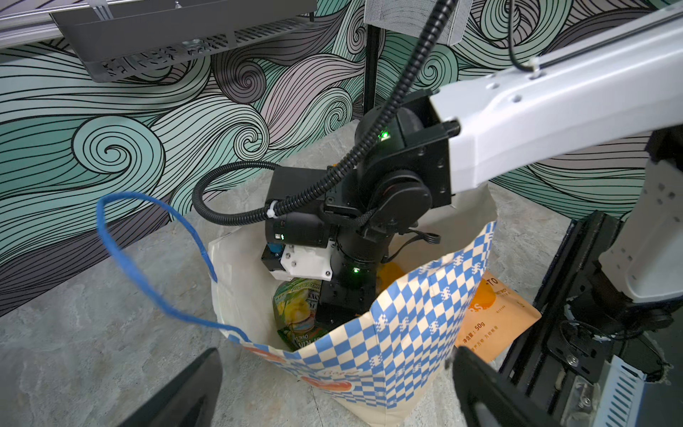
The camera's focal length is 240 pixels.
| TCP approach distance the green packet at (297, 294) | 22.3 centimetres |
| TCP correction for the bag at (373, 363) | Right: 3.2 centimetres, down: 9.8 centimetres |
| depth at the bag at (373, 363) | 19.5 centimetres |
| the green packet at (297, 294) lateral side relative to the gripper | Left |
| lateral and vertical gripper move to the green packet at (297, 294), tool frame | Left: 5.7 centimetres, down: 17.6 centimetres |
